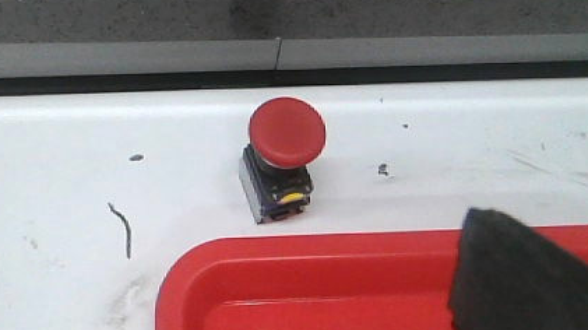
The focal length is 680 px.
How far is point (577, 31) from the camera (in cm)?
39.7
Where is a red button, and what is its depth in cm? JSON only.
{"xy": [288, 133], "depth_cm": 33.2}
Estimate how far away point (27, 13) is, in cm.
35.9
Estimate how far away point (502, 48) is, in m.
0.423
